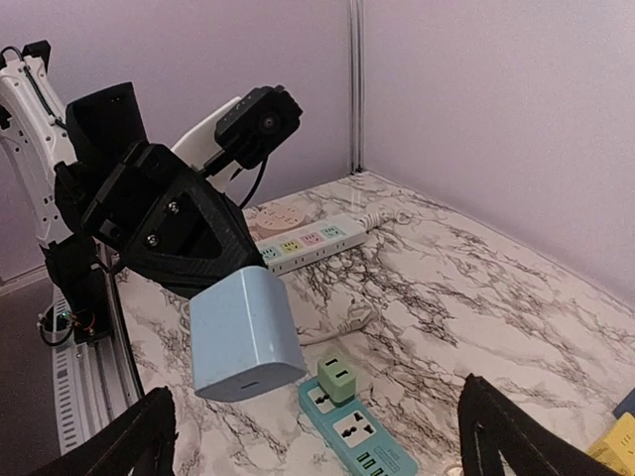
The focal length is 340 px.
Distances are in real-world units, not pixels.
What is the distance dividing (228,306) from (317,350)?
0.34m

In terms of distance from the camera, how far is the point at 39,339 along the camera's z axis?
0.44 m

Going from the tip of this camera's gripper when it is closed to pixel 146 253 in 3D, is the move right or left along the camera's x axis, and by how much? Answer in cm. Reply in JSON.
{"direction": "left", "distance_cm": 8.7}

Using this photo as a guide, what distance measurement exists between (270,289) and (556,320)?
0.52 m

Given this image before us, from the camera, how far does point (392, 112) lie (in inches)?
33.07

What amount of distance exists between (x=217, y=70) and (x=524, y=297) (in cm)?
75.9

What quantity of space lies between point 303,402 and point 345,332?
0.450 feet

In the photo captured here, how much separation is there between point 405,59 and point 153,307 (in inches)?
30.23

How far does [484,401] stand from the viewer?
0.08 meters

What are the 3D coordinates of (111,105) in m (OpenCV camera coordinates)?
(-0.145, -0.095, 0.210)

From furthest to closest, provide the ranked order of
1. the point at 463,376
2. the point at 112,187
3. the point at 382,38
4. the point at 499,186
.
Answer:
the point at 382,38 > the point at 499,186 > the point at 463,376 > the point at 112,187

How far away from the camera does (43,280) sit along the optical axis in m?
0.58

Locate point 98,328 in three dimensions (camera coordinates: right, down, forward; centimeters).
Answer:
(-33.1, 14.6, 45.5)

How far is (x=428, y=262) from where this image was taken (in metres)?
0.59

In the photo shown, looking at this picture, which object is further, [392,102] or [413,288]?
[392,102]

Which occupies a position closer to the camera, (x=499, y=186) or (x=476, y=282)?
(x=476, y=282)

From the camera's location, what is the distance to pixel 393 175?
91.5 cm

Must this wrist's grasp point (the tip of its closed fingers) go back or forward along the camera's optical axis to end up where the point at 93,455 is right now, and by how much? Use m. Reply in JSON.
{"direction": "back", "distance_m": 0.038}

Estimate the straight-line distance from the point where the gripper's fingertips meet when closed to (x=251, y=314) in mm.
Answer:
41

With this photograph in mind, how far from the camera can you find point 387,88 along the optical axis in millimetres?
826

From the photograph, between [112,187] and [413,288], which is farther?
[413,288]

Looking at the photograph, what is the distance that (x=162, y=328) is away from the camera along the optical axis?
474mm

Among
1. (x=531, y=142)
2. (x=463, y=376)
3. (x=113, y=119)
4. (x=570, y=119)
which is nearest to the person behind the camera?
(x=113, y=119)

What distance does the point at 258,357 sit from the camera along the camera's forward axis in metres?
0.11

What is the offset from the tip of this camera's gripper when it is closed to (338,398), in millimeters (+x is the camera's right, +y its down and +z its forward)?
(28, 112, 226)

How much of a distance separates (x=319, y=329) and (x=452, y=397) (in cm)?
20.4

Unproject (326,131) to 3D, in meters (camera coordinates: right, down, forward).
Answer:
(0.048, -0.293, 0.934)
